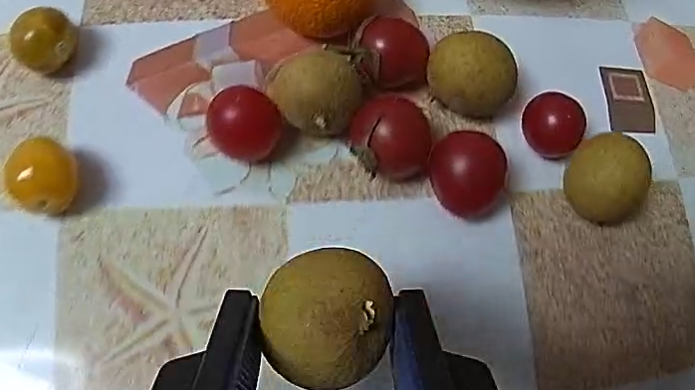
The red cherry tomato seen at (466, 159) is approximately 2.1 cm in width.
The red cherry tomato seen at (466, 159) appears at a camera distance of 16.3 cm.
